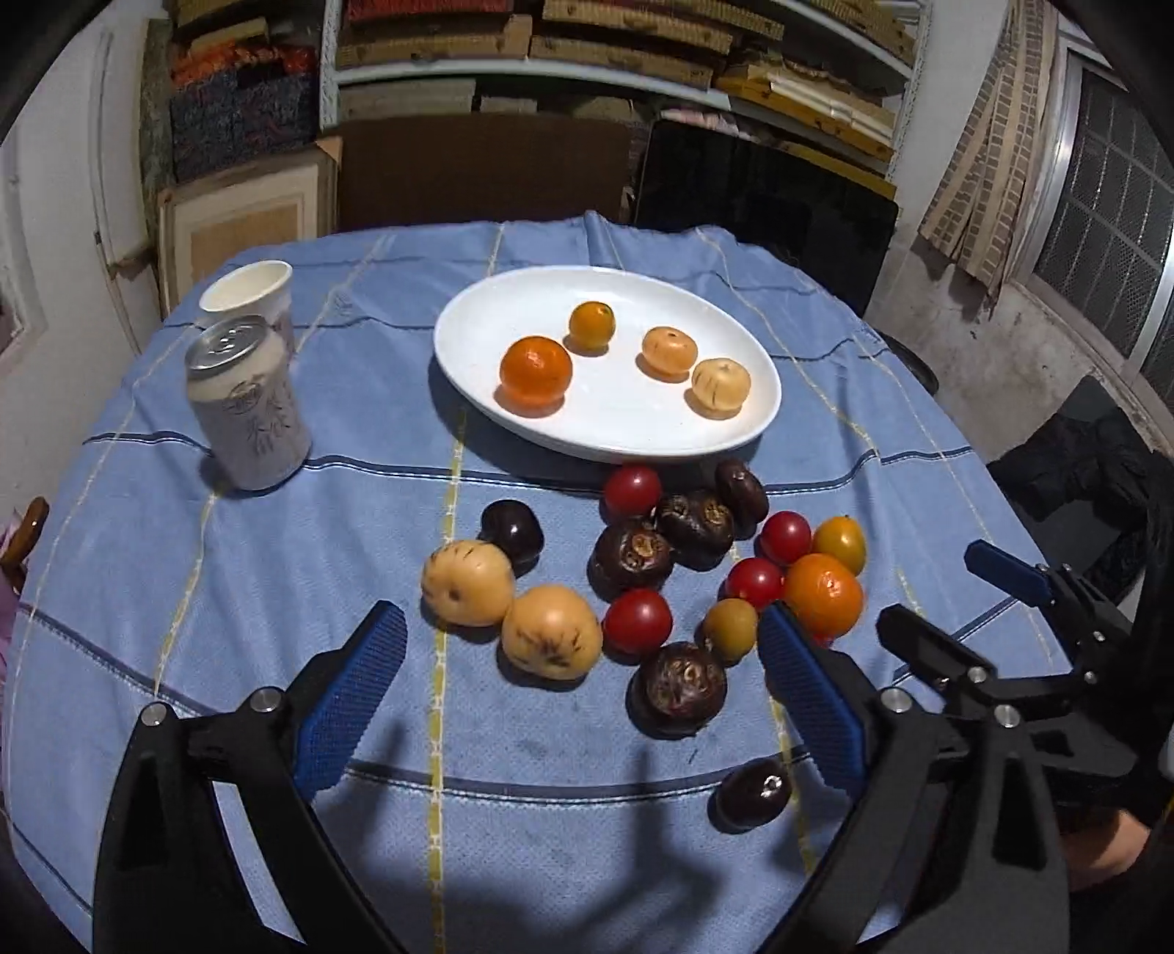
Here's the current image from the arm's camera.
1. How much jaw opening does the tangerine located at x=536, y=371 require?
4.5 centimeters.
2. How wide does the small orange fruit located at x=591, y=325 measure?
3.5 centimeters.
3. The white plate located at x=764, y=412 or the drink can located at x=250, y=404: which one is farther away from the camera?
The white plate.
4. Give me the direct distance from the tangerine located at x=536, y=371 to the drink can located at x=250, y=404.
16.5 centimeters.
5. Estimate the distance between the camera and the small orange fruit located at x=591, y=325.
32.3 centimeters.
